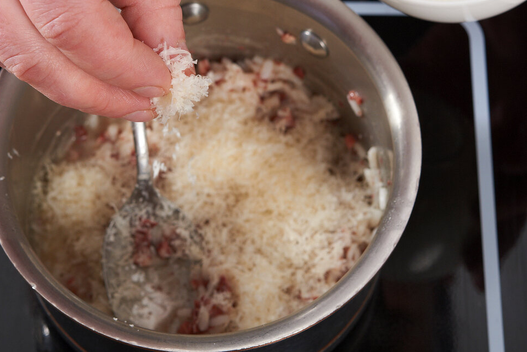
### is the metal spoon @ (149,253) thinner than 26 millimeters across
no

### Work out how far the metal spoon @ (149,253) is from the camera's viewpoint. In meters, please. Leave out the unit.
0.307

